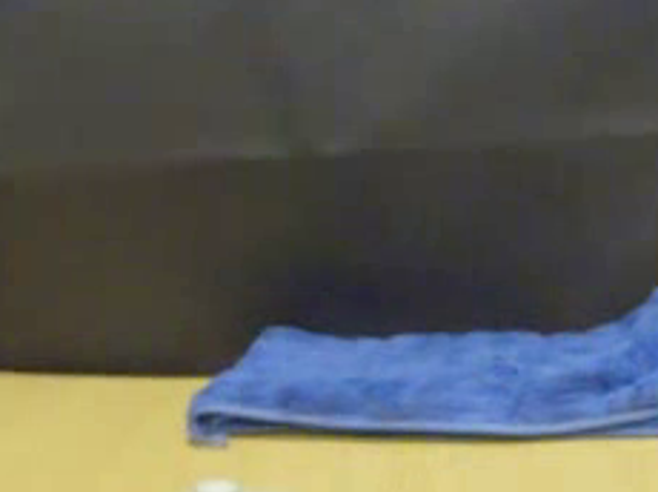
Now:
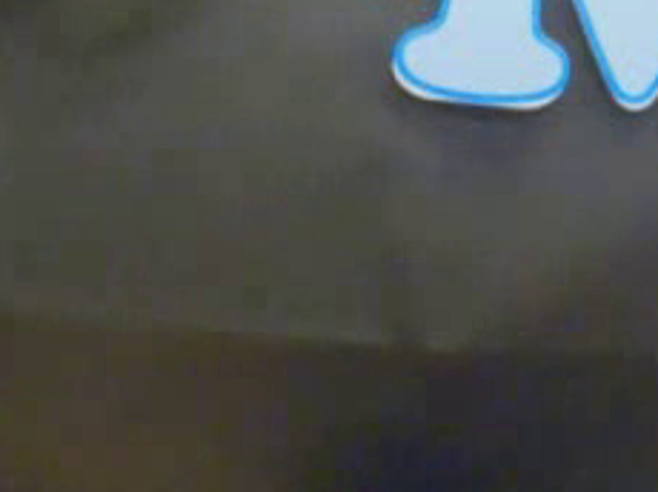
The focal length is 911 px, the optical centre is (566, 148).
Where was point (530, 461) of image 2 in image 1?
[437, 258]
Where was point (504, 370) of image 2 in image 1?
[398, 172]
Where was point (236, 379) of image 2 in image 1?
[162, 210]
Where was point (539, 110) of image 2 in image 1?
out of view
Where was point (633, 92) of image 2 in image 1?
out of view
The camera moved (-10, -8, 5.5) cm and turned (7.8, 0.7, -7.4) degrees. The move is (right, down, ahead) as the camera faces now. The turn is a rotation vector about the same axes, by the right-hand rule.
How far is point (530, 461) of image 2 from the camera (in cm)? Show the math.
In image 1: (437, 258)
Lens distortion: too large to triangulate
Depth by eye ≈ 62.8 cm
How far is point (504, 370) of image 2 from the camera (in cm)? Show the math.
In image 1: (398, 172)
Lens distortion: too large to triangulate
Depth by eye ≈ 62.3 cm
